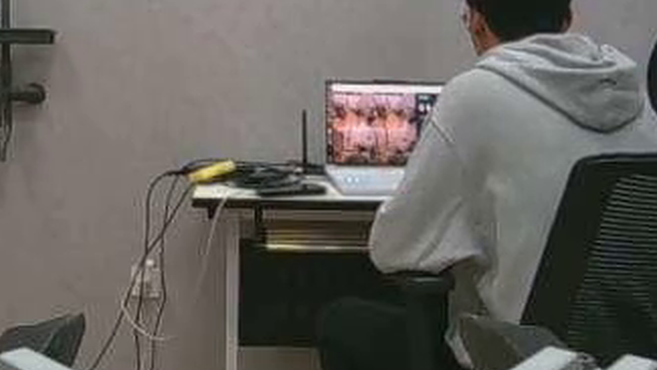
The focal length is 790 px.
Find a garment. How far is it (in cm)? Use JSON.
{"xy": [548, 100], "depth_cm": 120.0}
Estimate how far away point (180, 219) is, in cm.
229.3
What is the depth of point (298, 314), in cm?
210.6
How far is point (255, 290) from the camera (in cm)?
210.2
